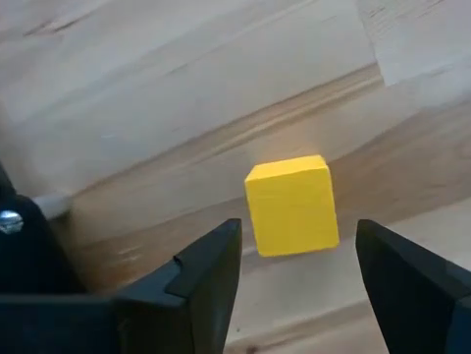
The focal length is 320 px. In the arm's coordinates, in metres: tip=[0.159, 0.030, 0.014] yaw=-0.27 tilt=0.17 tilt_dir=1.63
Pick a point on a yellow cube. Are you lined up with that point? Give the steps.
Yellow cube: at (291, 206)
Where the gripper would land: (305, 235)
Offset right in the image ≈ -0.005 m
Offset up in the image ≈ 0.010 m
Image right, in the arm's axes = (cos(yaw), sin(yaw)) = (cos(-0.27), sin(-0.27)) = (0.964, -0.267)
Image up, in the arm's axes = (-sin(yaw), cos(yaw)) = (0.267, 0.964)
Move = offset right * image right + offset up * image up = -0.005 * (0.964, -0.267) + 0.010 * (0.267, 0.964) = (-0.002, 0.011) m
Goal = tip + move = (0.159, 0.030) + (-0.002, 0.011) = (0.157, 0.041) m
Distance to move = sqrt((-0.002)^2 + 0.011^2) = 0.011 m
Lined up (within 0.02 m)? 0.011 < 0.02, so yes
